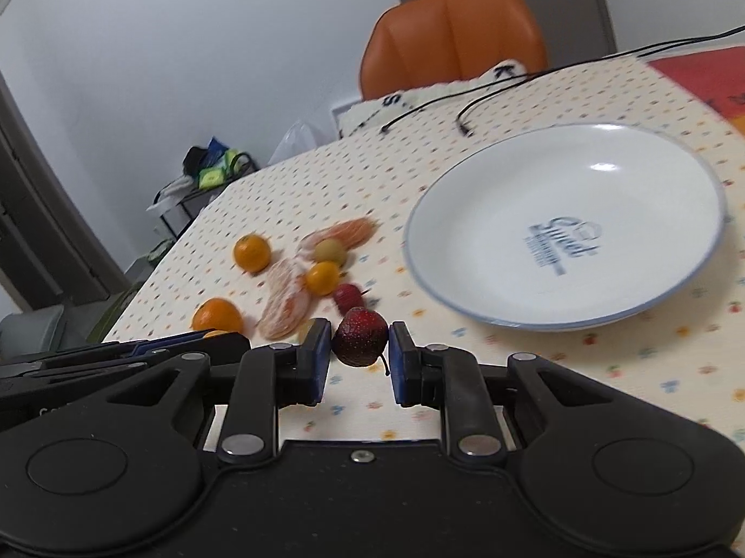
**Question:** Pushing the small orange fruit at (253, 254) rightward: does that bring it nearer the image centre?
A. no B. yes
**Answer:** B. yes

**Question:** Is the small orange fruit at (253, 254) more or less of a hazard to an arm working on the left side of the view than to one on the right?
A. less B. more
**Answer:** B. more

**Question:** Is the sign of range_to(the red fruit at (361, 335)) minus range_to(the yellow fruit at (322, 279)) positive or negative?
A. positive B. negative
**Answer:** B. negative

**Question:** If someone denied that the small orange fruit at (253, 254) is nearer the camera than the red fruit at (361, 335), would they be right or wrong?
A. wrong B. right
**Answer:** B. right

